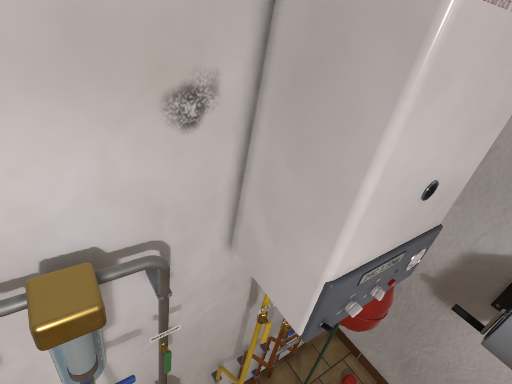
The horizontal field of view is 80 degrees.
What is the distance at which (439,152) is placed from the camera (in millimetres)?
526

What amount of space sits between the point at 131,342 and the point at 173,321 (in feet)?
0.408

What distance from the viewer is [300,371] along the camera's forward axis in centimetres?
177.6

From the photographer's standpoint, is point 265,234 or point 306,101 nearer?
point 306,101

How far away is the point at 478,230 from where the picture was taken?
1.215m

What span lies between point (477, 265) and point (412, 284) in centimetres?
32.8

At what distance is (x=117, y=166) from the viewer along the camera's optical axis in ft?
1.799

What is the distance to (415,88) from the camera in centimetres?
37.6

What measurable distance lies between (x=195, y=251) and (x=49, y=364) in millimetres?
427

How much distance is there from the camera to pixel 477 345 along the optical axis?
4.275ft

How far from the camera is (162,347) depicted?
794 mm

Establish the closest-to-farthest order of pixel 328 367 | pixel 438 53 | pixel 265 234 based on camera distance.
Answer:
1. pixel 438 53
2. pixel 265 234
3. pixel 328 367

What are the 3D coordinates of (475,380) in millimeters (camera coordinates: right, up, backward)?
(972, -835, -1338)

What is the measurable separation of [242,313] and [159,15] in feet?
3.337

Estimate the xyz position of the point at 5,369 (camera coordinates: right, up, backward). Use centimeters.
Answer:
(-54.4, -38.5, -65.7)

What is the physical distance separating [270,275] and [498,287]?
105.7cm

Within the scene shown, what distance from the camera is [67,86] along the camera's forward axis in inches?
17.26

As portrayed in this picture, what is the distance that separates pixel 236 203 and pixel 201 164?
17.5 cm

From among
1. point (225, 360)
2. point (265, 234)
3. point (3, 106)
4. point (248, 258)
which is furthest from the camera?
point (225, 360)

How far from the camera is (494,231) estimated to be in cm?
117.1

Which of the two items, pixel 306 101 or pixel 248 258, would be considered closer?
pixel 306 101

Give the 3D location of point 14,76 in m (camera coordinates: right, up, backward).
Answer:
(-0.319, 0.152, -0.399)

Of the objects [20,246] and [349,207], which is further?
[20,246]
